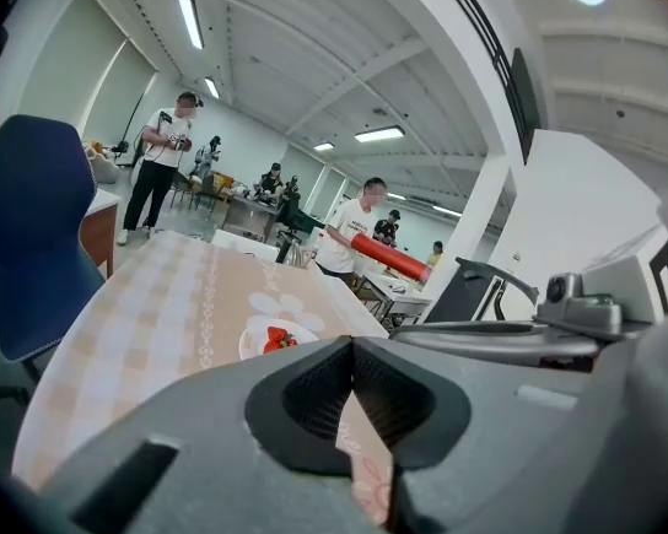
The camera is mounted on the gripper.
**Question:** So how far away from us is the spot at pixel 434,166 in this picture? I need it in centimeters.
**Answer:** ~283.2 cm.

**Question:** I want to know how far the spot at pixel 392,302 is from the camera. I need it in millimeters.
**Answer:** ~1475 mm.

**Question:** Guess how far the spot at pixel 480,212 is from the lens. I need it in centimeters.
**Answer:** ~158.0 cm.

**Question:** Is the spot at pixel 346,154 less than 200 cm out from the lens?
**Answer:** No.

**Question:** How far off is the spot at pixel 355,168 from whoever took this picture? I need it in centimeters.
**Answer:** ~447.5 cm.

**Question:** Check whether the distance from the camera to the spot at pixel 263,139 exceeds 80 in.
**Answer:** Yes.

